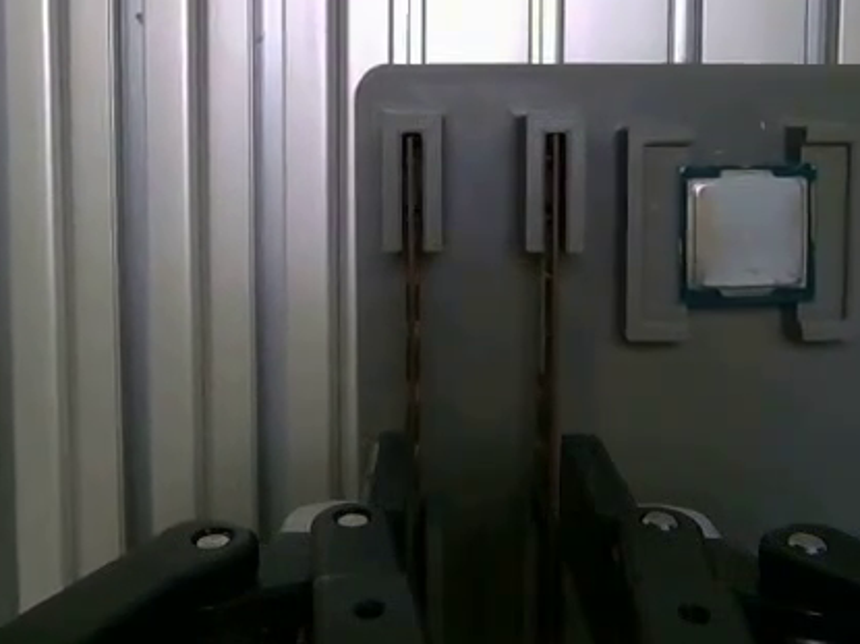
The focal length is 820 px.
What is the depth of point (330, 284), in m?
0.23
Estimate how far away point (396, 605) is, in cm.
8.9
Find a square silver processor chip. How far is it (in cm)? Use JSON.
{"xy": [749, 216], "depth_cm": 21.4}
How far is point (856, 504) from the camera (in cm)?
23.1
